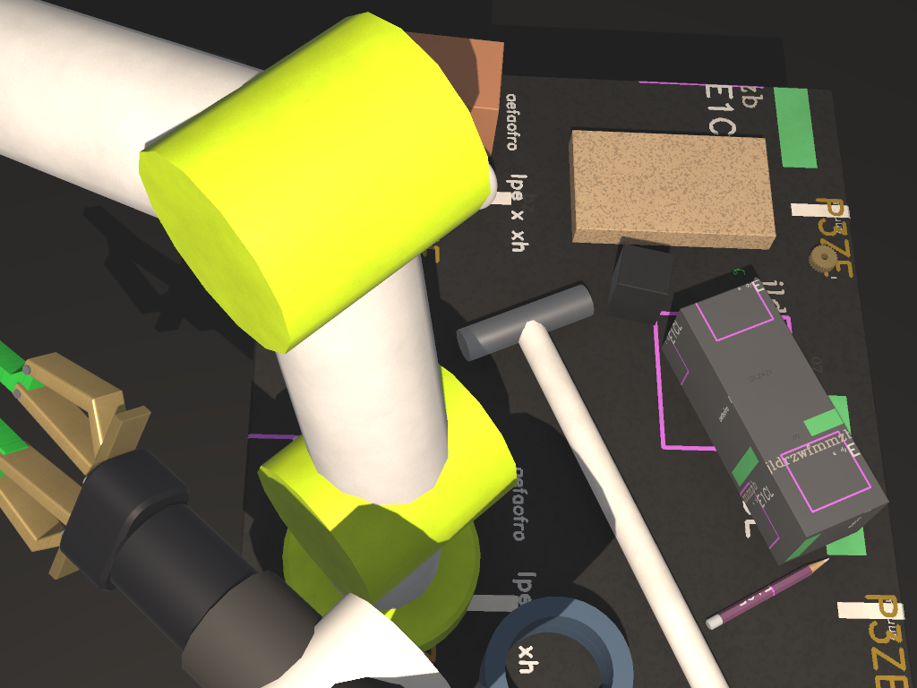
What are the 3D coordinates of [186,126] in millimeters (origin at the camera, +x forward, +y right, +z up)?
(610, -119, 95)

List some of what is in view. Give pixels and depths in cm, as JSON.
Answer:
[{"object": "hammer", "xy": [597, 464], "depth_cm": 106.7}, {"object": "gear", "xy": [826, 255], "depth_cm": 118.3}]

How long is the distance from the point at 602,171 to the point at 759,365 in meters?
0.229

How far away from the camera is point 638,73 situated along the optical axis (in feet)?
7.126

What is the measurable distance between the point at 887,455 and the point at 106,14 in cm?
132.7

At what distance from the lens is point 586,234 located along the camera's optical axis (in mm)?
1164

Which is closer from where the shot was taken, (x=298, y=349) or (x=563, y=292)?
(x=298, y=349)

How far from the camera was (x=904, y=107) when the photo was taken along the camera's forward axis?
2180 millimetres

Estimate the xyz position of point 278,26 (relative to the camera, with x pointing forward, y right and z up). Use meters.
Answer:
(2.160, -0.278, 0.490)

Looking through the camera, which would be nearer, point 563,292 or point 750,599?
point 750,599

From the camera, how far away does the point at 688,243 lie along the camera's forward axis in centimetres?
117.8

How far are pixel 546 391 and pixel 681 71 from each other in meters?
1.209

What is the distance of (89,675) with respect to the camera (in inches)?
67.81

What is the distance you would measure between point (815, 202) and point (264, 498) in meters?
0.537

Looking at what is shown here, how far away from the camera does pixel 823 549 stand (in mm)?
1077

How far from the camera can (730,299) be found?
3.546 feet

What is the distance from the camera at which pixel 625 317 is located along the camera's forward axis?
45.13 inches

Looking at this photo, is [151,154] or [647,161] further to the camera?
[647,161]
